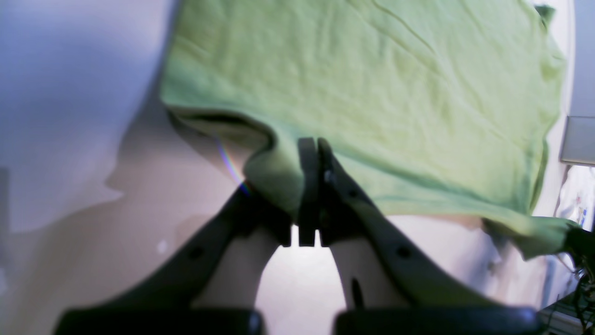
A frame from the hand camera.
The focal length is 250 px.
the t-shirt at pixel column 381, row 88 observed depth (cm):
23.7
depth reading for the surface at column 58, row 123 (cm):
12.5
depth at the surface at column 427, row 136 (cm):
26.4
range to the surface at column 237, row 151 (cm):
16.9
